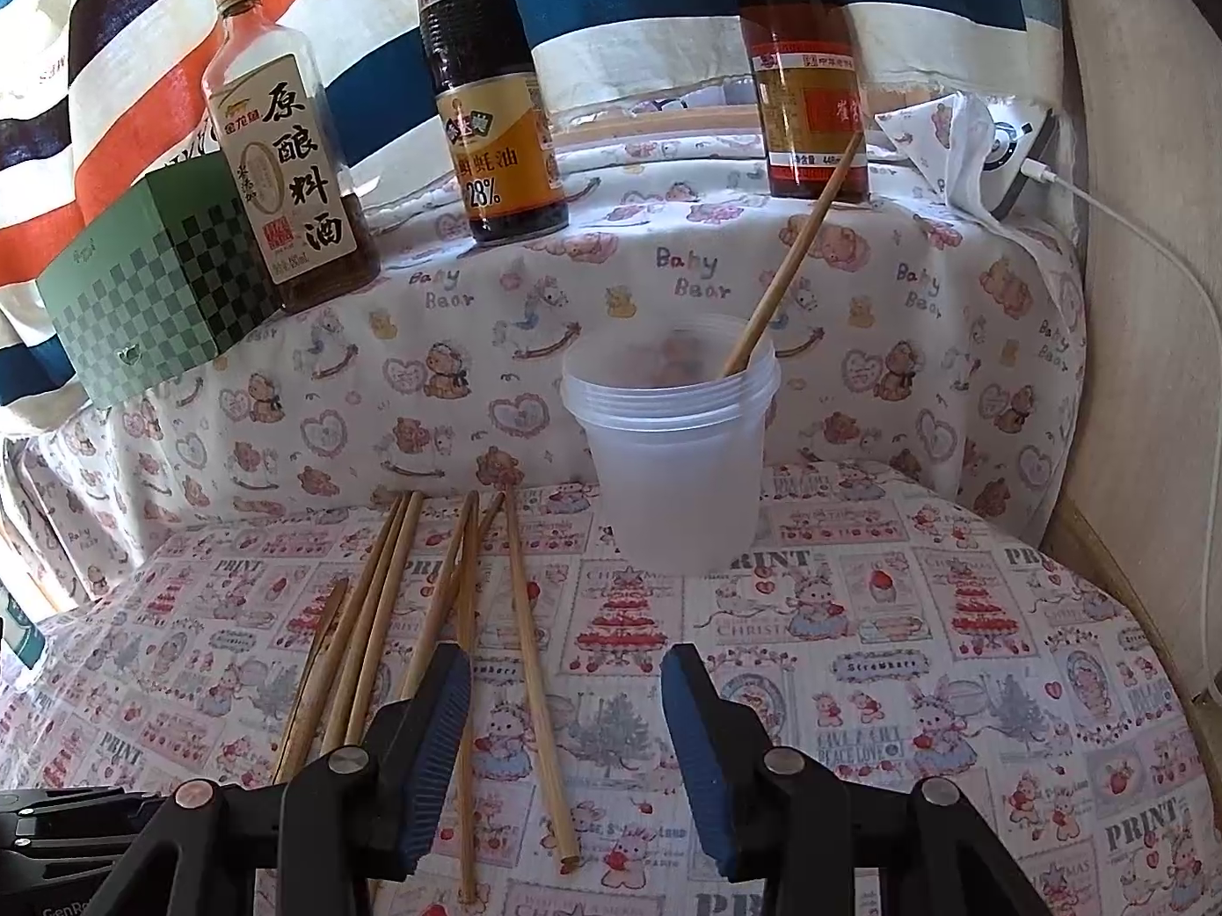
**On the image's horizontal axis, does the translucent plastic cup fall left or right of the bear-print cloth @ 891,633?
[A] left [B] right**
[A] left

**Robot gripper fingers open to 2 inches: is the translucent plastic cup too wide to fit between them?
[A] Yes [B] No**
[A] Yes

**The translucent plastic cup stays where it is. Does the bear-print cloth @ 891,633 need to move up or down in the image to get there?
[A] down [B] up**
[B] up

